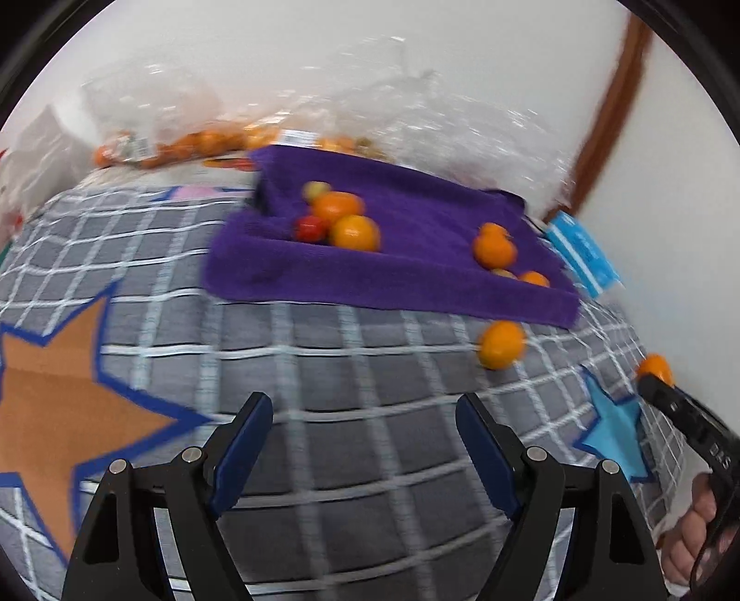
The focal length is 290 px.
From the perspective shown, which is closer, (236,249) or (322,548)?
(322,548)

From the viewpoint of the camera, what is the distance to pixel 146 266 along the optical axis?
0.500 feet

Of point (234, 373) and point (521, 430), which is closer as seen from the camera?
point (234, 373)

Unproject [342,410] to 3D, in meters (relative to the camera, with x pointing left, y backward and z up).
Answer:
(0.011, -0.135, -0.044)

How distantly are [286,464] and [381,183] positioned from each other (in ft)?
1.019

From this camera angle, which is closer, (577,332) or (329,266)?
(329,266)

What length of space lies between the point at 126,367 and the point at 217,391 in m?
0.056

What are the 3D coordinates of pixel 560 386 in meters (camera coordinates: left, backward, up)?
(-0.164, -0.193, -0.055)

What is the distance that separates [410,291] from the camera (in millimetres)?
184

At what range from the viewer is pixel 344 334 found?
0.551 ft

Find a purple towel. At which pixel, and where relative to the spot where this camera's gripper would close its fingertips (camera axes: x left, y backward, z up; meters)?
(416, 282), offset (-0.034, -0.050, 0.059)

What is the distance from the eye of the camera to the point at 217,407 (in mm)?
114

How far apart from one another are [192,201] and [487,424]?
10.97 inches

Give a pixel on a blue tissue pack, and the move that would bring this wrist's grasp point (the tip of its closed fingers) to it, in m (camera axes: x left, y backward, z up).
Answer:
[583, 252], offset (-0.343, -0.209, 0.142)

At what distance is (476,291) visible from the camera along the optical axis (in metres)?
0.197

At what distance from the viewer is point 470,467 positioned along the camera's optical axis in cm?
12.9

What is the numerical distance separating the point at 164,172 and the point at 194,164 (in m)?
0.041

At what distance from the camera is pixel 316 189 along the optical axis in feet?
0.781

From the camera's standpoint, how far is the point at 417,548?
9.3cm
